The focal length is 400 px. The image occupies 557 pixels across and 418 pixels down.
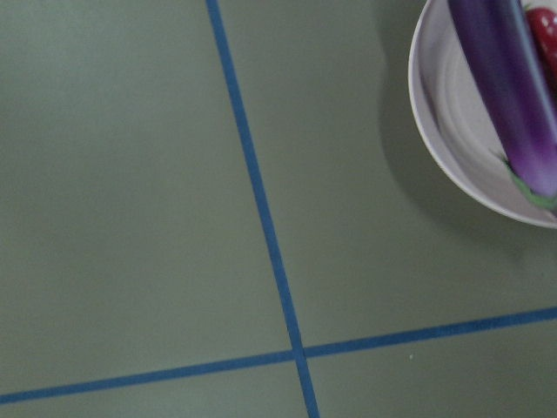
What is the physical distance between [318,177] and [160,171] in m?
0.14

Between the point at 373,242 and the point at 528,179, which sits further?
the point at 373,242

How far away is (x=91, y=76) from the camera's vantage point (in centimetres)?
36.7

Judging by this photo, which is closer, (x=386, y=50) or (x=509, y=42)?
(x=509, y=42)

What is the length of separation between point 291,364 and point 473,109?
260 mm

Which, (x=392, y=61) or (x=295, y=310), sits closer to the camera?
(x=392, y=61)

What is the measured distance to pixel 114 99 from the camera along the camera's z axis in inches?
14.38

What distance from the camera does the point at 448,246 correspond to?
330 mm

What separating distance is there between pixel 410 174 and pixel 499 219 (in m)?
0.08

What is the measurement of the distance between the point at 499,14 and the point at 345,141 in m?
0.14

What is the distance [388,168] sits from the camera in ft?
1.09

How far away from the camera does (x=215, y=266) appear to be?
1.184ft

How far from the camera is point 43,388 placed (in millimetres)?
395

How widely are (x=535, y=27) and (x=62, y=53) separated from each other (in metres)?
0.40

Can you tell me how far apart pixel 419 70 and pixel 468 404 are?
0.27 meters

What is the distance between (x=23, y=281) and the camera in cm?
39.1

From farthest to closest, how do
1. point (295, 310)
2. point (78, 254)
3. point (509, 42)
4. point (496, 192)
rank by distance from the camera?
point (78, 254)
point (295, 310)
point (496, 192)
point (509, 42)

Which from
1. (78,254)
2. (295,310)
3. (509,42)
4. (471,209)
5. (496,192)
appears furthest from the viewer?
(78,254)

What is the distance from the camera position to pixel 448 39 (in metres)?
0.31

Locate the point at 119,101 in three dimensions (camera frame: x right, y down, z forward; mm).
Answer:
(-143, -99, 365)

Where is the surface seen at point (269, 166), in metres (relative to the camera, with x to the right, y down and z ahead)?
(-0.008, -0.038, 0.348)

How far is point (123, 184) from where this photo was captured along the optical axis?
0.37m

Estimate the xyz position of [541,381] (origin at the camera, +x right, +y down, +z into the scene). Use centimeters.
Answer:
(21.3, 13.8, 32.6)
